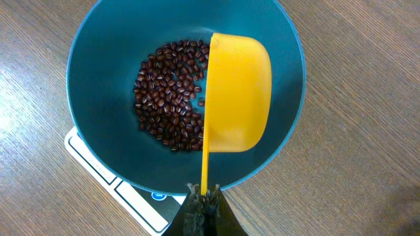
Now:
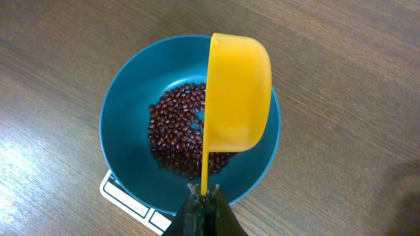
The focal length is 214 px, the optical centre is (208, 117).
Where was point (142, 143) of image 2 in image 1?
[123, 96]
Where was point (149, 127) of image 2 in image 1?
[136, 79]
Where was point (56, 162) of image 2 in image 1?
[19, 99]
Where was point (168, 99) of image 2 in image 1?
[166, 52]
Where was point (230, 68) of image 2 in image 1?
moved
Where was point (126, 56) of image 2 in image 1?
out of view
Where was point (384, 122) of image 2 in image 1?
[407, 137]
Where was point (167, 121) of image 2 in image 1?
[160, 77]
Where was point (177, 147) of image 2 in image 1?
[165, 110]
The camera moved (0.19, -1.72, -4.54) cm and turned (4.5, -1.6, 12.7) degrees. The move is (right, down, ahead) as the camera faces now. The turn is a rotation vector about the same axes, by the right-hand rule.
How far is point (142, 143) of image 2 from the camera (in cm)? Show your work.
Same point in image 1: (123, 96)
Lens distortion: small
Without the rotation = (123, 96) rotated by (-4.5, 1.6, -12.7) degrees = (129, 131)
Parallax in x = 129 - 142 = -13 px
Pixels from centre = 129 - 208 = -79 px
Depth = (focal length * move right - pixels from centre * move ahead) / parallax = (214 * 0.19 - (-79) * (-4.54)) / (-13) = (40.66 - 358.66) / (-13) = -318 / (-13) = 24.5 cm
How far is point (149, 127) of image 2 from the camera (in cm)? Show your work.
Same point in image 1: (136, 79)
Lens distortion: small
Without the rotation = (136, 79) rotated by (-4.5, 1.6, -12.7) degrees = (138, 112)
Parallax in y = 112 - 127 = -15 px
Pixels from centre = 112 - 117 = -5 px
Depth = (focal length * move down - pixels from centre * move ahead) / parallax = (214 * (-1.72) - (-5) * (-4.54)) / (-15) = (-368.08 - 22.7) / (-15) = -390.78 / (-15) = 26.1 cm
